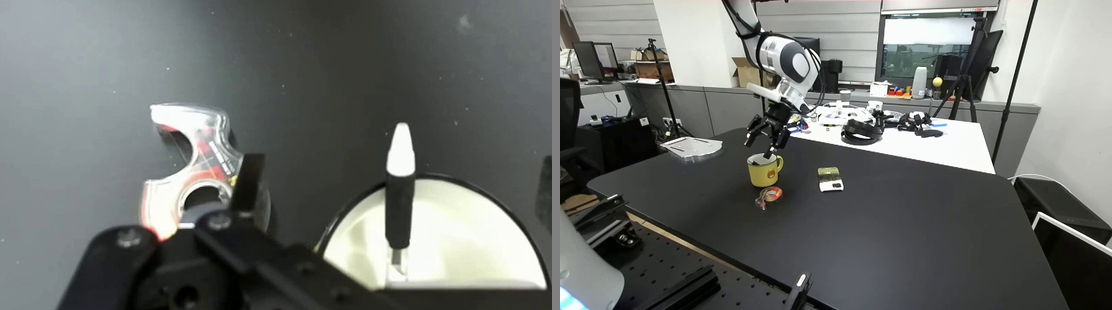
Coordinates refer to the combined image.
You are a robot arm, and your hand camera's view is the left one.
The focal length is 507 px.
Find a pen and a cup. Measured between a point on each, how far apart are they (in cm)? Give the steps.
Pen: at (399, 209), depth ~ 19.5 cm
Cup: at (474, 235), depth ~ 20.2 cm
Offset in the image plane ~ 3.3 cm
Depth offset = 20.2 - 19.5 = 0.7 cm
Straight-line distance = sqrt(offset in the image plane**2 + depth offset**2) = sqrt(3.3**2 + 0.7**2) = 3.4 cm
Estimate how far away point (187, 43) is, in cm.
30.7
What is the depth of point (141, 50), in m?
0.301
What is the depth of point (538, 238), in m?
0.298
